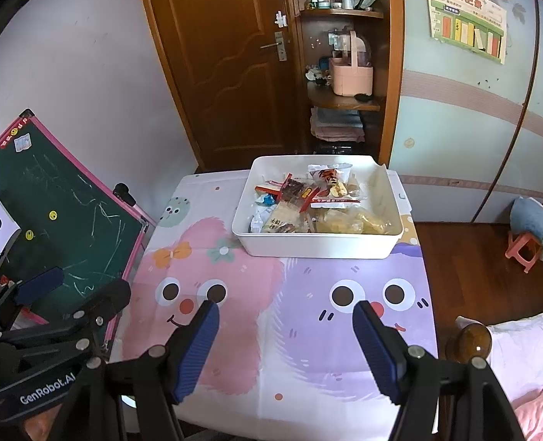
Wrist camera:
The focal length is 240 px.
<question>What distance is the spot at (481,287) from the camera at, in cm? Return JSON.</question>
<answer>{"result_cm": 90.7}</answer>
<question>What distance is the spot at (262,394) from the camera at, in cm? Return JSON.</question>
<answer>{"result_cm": 30.7}</answer>
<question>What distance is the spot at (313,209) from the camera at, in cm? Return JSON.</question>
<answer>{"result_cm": 50.2}</answer>
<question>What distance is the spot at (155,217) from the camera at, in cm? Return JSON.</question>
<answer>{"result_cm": 135.4}</answer>
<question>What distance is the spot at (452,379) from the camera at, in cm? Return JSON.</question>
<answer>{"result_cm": 5.2}</answer>
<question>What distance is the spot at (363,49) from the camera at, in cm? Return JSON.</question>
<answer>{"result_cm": 75.1}</answer>
